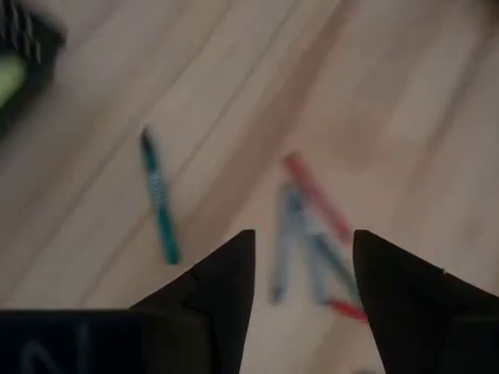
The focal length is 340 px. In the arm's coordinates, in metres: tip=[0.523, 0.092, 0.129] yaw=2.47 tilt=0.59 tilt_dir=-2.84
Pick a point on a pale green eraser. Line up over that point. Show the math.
Pale green eraser: at (0, 81)
Spot straight below the gripper: (228, 241)
Gap right in the image ≈ -0.129 m
Gap up in the image ≈ 0.087 m
Image right, in the arm's axes = (cos(yaw), sin(yaw)) = (cos(2.47), sin(2.47)) = (-0.783, 0.622)
Image up, in the arm's axes = (-sin(yaw), cos(yaw)) = (-0.622, -0.783)
Move = gap right * image right + gap up * image up = -0.129 * (-0.783, 0.622) + 0.087 * (-0.622, -0.783) = (0.047, -0.148) m
New position = tip + move = (0.523, 0.092) + (0.047, -0.148) = (0.570, -0.056) m
Length of the move = sqrt(0.047^2 + (-0.148)^2) = 0.155 m
Lined up to begin with (within 0.02 m)? 0.155 >= 0.02, so no
